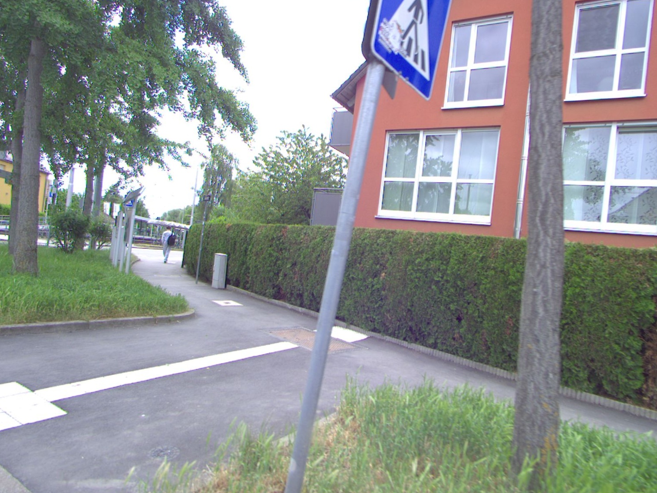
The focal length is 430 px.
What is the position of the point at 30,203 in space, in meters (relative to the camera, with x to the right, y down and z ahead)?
(-5.63, -0.79, 8.39)

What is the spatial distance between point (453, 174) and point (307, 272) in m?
4.46

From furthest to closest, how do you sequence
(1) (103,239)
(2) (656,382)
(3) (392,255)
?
(1) (103,239) > (3) (392,255) > (2) (656,382)

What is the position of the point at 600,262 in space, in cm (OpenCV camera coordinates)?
(331, 18, 506)

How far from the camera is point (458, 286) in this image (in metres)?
6.18

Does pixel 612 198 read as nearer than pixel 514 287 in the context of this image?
No

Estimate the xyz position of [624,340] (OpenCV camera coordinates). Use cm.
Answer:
(347, 106, 484)

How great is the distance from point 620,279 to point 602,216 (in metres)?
4.65

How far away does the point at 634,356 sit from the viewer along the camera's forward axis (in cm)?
487

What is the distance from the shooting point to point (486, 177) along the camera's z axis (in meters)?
10.4

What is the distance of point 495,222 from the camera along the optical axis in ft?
32.3

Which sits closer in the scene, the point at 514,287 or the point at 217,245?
the point at 514,287

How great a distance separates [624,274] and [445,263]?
2305mm

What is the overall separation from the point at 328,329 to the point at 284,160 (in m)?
20.3

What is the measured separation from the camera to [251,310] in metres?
9.03

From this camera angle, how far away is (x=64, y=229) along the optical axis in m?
15.0

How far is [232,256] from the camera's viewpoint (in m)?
12.4

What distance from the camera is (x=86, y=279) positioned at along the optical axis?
8.54 metres

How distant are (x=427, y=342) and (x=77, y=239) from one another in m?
13.6

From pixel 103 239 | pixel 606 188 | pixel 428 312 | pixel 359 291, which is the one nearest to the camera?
pixel 428 312

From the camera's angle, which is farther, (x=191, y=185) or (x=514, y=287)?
(x=191, y=185)

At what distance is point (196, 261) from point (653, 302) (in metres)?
13.8

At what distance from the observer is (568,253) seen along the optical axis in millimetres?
2221
